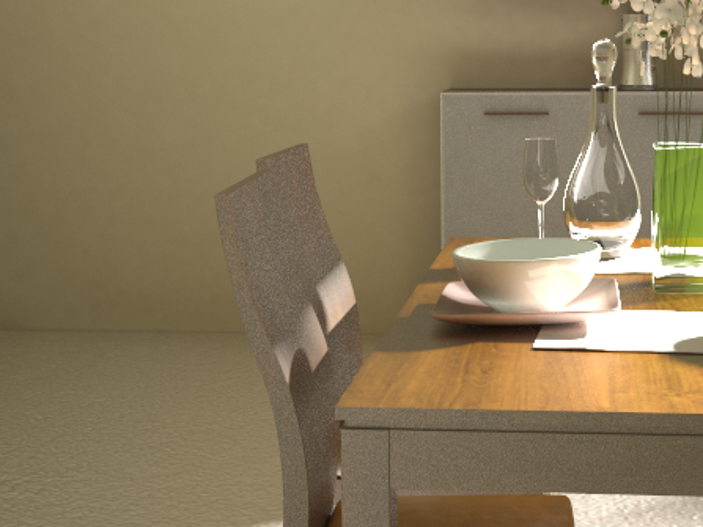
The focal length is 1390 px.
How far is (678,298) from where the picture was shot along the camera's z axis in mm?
2312

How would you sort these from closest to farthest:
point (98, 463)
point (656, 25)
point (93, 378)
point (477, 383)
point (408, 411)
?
point (408, 411) → point (477, 383) → point (656, 25) → point (98, 463) → point (93, 378)

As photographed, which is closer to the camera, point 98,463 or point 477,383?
point 477,383

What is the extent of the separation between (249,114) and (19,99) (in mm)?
971

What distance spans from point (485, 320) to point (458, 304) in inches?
6.3

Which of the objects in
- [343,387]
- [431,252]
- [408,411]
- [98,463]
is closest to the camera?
[408,411]

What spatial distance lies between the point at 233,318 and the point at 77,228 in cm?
75

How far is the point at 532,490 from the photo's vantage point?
5.47 ft

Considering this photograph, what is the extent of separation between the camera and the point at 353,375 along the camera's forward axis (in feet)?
9.05

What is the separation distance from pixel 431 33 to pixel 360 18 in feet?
0.96

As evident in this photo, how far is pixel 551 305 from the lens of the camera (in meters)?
2.11

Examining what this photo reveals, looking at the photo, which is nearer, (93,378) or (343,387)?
(343,387)

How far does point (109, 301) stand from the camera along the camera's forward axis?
5960mm

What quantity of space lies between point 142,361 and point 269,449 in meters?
1.32

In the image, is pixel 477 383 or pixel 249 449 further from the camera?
pixel 249 449

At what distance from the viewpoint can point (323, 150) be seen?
5703 mm

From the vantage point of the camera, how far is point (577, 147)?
5185 mm

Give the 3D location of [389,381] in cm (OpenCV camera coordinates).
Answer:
(5, 15, 180)

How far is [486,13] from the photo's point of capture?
5498mm

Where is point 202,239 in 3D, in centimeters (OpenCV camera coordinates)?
(-62, -10, 585)

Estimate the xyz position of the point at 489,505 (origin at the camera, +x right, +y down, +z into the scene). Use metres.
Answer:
(0.22, 0.39, 2.24)

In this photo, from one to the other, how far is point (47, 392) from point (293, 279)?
9.65 ft

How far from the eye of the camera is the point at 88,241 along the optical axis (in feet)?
19.5
